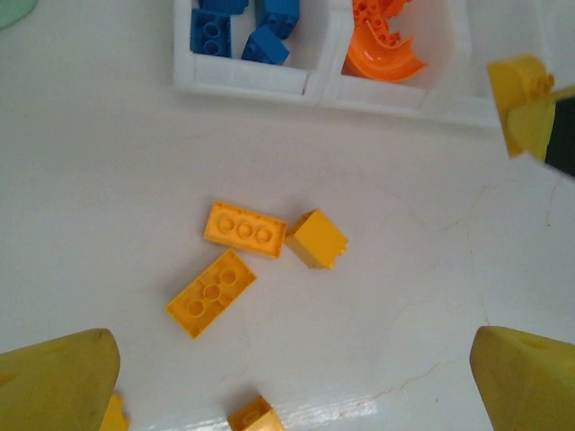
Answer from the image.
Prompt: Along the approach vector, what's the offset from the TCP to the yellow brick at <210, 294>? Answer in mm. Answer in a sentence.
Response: The along-axis distance from the fingertips to the yellow brick at <210, 294> works out to 135 mm.

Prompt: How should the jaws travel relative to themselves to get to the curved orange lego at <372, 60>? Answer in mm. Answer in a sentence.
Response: The end effector reaches the curved orange lego at <372, 60> with its fingertips after moving 73 mm right, 60 mm up and 278 mm forward.

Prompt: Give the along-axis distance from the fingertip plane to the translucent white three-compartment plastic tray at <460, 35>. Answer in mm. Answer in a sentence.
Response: In the gripper's forward direction, the gap from the tips to the translucent white three-compartment plastic tray at <460, 35> measures 279 mm.

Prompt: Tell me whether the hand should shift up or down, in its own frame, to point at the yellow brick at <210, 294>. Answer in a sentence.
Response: For pointing at the yellow brick at <210, 294>, the required vertical shift in the tool frame is down.

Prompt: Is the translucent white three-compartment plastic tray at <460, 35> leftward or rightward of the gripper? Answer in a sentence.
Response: To center on the translucent white three-compartment plastic tray at <460, 35>, the arm must translate right.

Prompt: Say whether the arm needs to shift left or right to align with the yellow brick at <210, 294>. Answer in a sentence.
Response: Compared with the jaws, the yellow brick at <210, 294> is off to the left.

